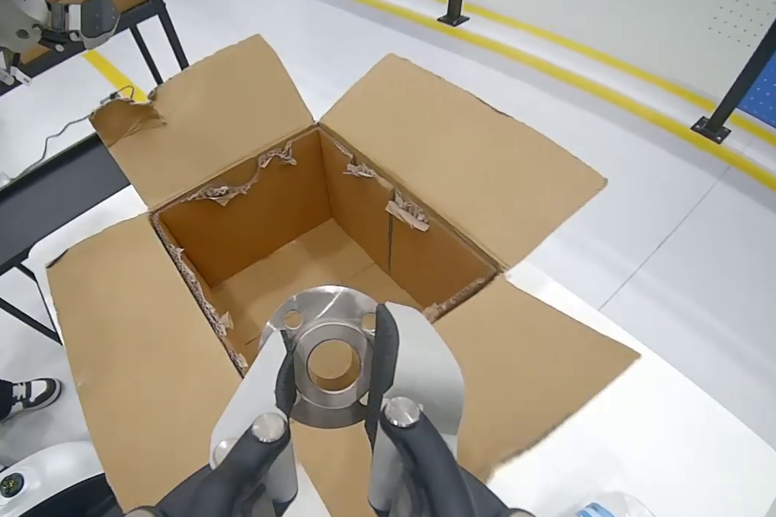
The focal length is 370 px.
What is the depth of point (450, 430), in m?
0.093
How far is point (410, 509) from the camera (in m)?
0.076
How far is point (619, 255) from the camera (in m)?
1.238
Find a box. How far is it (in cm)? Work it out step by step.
Pixel: (415, 192)
Endpoints: (50, 283), (537, 244)
Size in the image = √((537 - 50)² + (283 - 244)²) = 489 px
Actual size ≈ 47.0 cm
Distance from the camera = focal length × actual size / size in the image = 370 × 47.0 / 489 = 35.6 cm
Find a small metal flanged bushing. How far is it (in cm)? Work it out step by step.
Pixel: (315, 316)
Endpoints: (309, 424), (321, 286)
Size in the image = √((321 - 309)² + (424 - 286)²) = 139 px
Actual size ≈ 4.8 cm
Distance from the camera = focal length × actual size / size in the image = 370 × 4.8 / 139 = 12.8 cm
